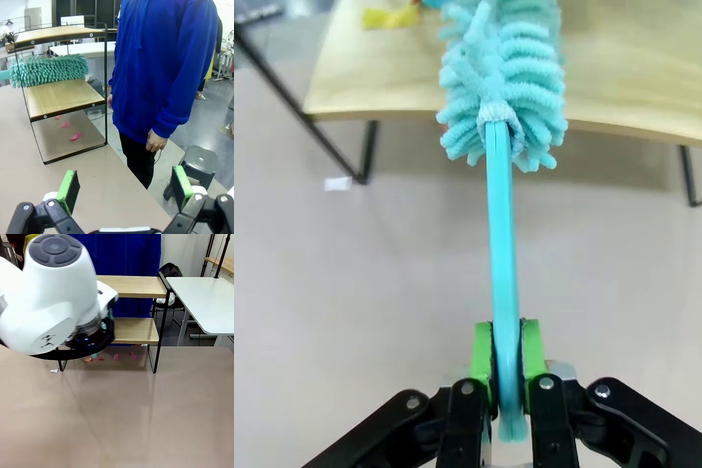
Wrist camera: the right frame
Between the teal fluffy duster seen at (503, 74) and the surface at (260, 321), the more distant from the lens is the surface at (260, 321).
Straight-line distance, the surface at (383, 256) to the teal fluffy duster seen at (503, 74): 26.5 centimeters.
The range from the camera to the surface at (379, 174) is 39.8 centimeters.
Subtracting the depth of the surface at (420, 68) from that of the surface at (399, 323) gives 12.1 centimeters.
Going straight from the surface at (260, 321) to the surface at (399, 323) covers 17.8 centimeters.
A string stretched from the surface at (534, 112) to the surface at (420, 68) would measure 12.2 centimeters.
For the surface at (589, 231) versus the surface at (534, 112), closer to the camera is the surface at (534, 112).
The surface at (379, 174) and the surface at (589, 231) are 24.7 centimeters apart.
